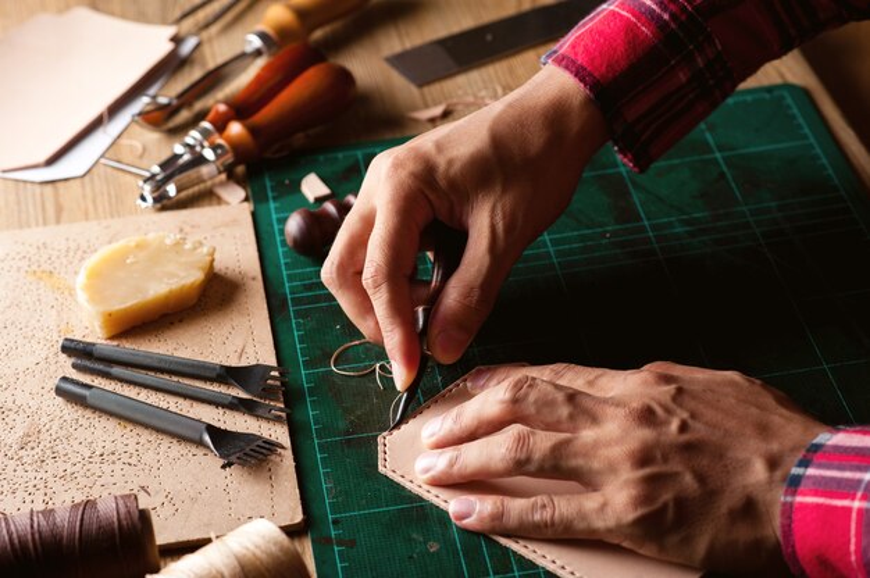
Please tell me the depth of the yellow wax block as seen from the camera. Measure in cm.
82.1
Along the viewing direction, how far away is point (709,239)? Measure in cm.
89.4
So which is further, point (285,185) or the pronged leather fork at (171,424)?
point (285,185)
